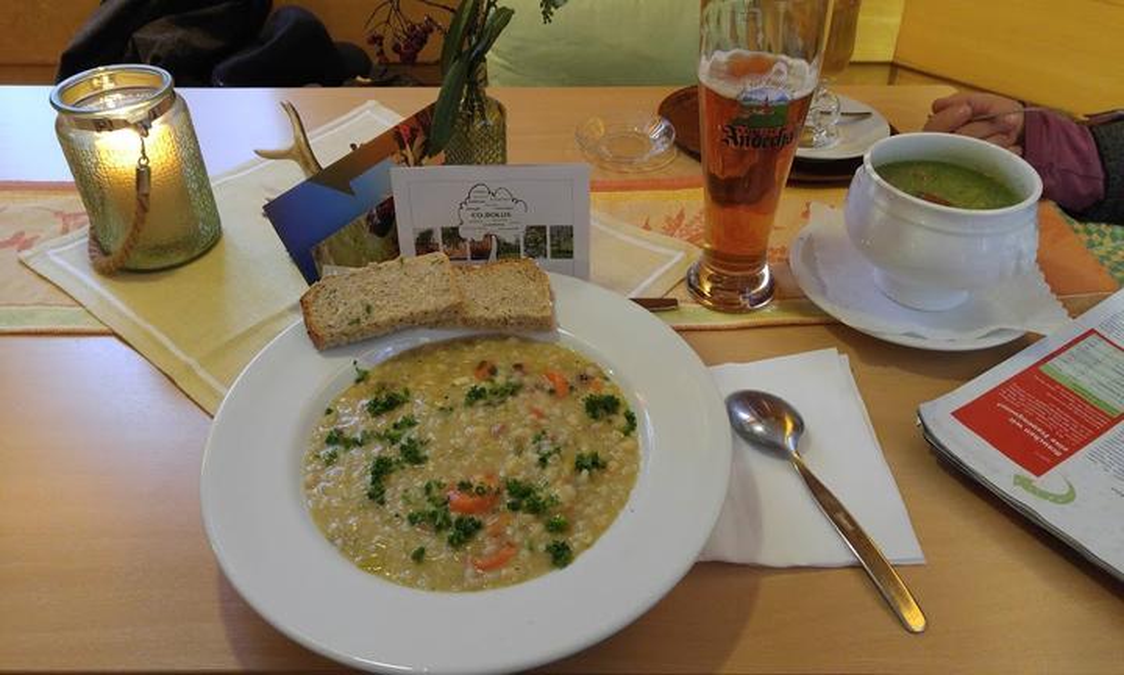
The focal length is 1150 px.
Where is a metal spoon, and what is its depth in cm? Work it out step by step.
Position in the image: (782, 439)
Endpoints: (742, 392), (923, 630)
Size in pixels = √((923 − 742)² + (630 − 392)²) = 299 px
Real size ≈ 16.5 cm
Distance = focal length × real size / size in pixels = 1150 × 16.5 / 299 = 63.5 cm
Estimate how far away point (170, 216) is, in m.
0.768
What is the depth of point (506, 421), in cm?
62.4
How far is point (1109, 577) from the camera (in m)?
0.572
